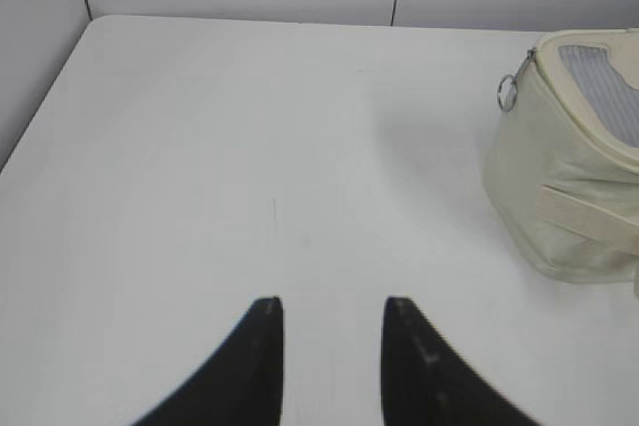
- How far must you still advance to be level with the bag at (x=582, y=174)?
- 0.254 meters
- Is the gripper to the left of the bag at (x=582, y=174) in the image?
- yes
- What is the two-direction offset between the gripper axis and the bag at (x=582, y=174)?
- right 0.171 meters, then down 0.053 meters
